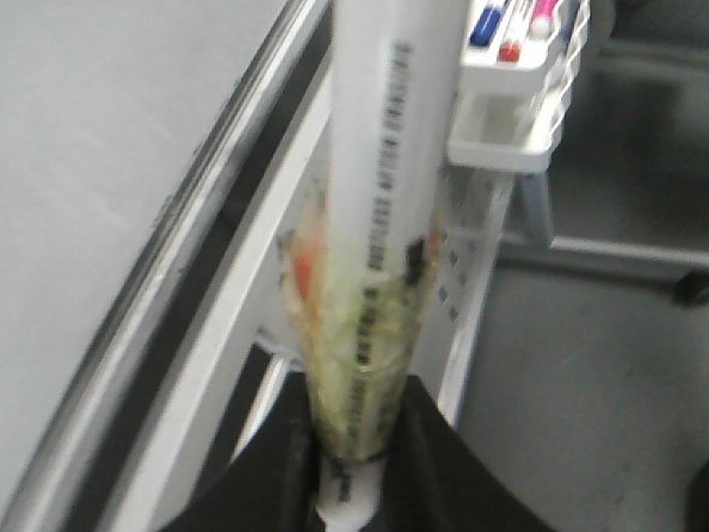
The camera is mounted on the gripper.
### Please report the distance between the lens and pixel (556,391). Use cm.
It's roughly 94.8cm from the lens.

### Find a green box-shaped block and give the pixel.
No green box-shaped block in view, so I can't say.

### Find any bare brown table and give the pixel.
I can't see the bare brown table here.

### What is the distance between the camera and pixel (632,243) (cm)?
I'd say 101.1cm.

